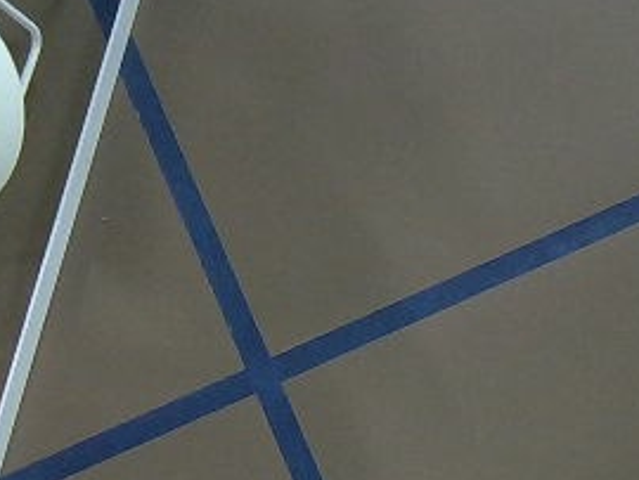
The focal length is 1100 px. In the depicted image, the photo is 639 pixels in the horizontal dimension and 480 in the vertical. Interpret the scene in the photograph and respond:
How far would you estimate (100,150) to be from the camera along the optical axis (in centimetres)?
43.4

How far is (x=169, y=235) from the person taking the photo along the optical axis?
0.425 m

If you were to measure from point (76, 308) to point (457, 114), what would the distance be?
0.159 metres

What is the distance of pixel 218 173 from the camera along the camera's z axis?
0.427 metres

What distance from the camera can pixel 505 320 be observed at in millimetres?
403

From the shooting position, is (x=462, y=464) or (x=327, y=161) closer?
(x=462, y=464)

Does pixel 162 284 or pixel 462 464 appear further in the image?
pixel 162 284

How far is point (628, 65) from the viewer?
41.6cm

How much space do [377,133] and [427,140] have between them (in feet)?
0.063

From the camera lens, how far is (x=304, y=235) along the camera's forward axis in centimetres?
41.8

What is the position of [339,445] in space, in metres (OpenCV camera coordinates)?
(0.007, 0.075, 0.402)

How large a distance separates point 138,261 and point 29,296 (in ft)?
0.135

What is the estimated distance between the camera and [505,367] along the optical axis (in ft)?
1.310

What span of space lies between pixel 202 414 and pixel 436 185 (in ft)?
0.398

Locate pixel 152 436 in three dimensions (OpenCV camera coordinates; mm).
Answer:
(-60, 72, 411)

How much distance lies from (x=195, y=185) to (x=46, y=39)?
81 millimetres

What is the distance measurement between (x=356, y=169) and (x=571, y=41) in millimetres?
97

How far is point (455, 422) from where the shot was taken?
398 mm

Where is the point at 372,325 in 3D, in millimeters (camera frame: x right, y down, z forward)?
(20, 32, 409)

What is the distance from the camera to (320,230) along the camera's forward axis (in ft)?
1.371
